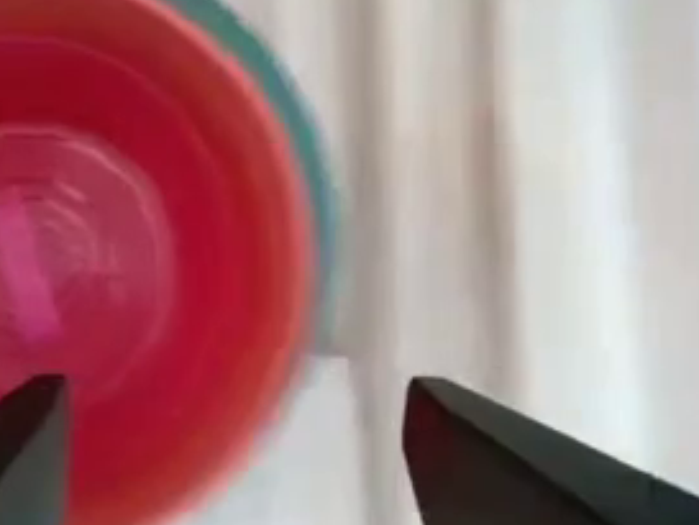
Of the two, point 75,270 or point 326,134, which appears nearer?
point 75,270

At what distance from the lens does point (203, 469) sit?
200mm

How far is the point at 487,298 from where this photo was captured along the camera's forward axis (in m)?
0.33

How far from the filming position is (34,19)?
0.21 m

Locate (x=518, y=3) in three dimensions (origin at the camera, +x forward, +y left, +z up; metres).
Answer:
(0.357, -0.065, 0.104)

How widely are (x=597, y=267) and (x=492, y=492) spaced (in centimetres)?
26.6

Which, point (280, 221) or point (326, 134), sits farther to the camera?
point (326, 134)

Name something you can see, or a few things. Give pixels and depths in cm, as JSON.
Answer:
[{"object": "small magenta bowl", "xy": [19, 270], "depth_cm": 24.3}]

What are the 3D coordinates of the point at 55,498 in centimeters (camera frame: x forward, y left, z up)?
(8.9, 3.3, -2.7)

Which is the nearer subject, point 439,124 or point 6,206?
point 6,206

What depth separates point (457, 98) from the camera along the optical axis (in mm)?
343

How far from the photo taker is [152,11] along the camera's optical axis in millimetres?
201

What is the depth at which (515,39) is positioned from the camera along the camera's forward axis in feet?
1.16

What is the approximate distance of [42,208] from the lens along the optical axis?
248 mm

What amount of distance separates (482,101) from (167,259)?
0.15 metres

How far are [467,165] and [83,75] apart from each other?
0.538ft

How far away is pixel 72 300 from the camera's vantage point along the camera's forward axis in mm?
245

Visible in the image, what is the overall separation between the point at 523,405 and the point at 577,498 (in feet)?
0.83
